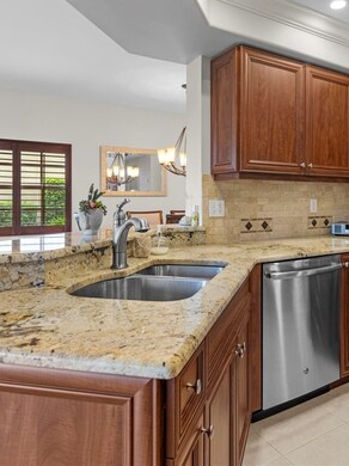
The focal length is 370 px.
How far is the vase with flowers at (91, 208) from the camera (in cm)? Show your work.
Edges: (101, 191), (83, 235)
Real span ≈ 25.1 cm
Apparent span = sqrt((101 - 83)^2 + (235 - 191)^2) = 48 px
Depth = focal length * real span / apparent span = 370 * 25.1 / 48 = 193.5 cm
